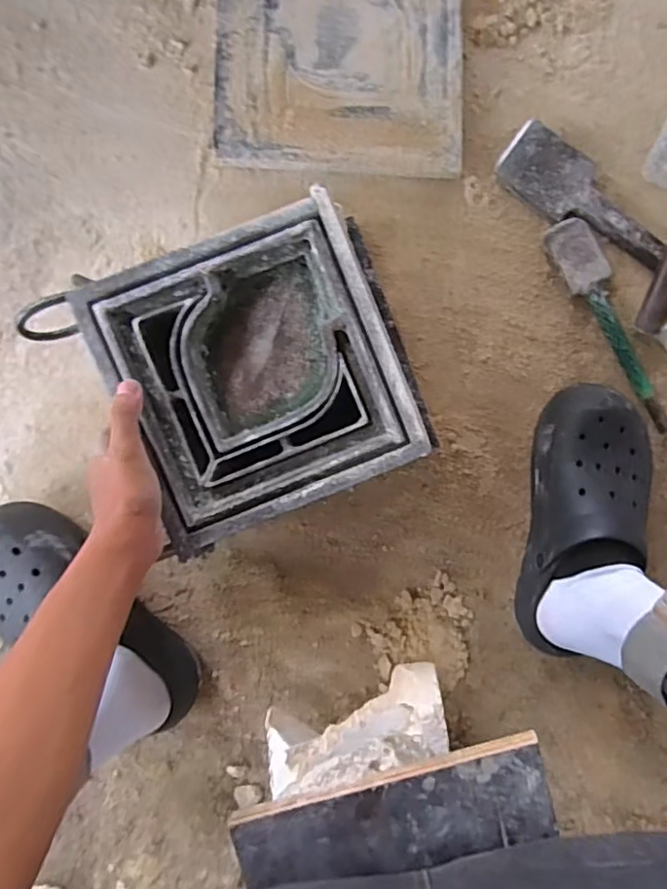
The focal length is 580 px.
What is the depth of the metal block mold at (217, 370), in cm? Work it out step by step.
Endpoints: (24, 338), (335, 203)
Actual size ~ 28.3 cm
Apparent size = sqrt((335 - 24)**2 + (338 - 203)**2) = 339 px
Depth = focal length * actual size / apparent size = 580 * 28.3 / 339 = 48.4 cm
